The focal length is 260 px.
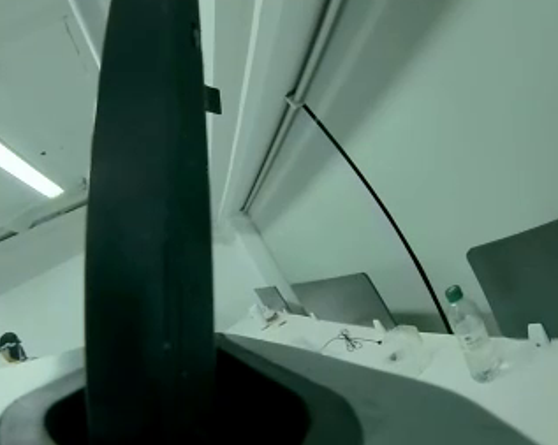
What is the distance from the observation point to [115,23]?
6.1 centimetres

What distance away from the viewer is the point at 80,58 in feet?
4.527

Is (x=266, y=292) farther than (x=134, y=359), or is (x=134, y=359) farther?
(x=266, y=292)

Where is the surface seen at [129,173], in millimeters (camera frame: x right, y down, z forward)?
(-37, -12, 58)

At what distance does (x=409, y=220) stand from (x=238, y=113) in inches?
35.22

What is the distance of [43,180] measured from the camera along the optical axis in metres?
1.744

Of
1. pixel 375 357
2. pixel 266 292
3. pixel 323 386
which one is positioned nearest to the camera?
pixel 323 386

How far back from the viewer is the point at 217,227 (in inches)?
105.10

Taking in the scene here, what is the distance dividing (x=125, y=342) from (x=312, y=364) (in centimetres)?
5.9

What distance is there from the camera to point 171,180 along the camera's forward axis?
0.061 m

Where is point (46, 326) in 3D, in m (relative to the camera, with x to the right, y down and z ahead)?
(-2.803, 1.444, 2.415)

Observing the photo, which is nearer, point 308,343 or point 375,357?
point 375,357

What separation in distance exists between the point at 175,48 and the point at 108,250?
62mm

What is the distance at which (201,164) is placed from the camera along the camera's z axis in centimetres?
6.9

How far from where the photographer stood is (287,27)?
77.1 centimetres

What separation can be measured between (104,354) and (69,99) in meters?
2.480

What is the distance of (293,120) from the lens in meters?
1.304

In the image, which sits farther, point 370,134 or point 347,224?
point 347,224

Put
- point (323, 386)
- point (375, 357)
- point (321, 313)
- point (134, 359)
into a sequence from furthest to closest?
point (321, 313), point (375, 357), point (323, 386), point (134, 359)

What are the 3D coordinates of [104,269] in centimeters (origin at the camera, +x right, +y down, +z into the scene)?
(-4.1, 1.2, 5.4)

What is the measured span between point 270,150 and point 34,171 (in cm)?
197.9

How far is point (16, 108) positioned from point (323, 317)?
2655 mm

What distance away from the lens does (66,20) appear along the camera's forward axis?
1.076 meters
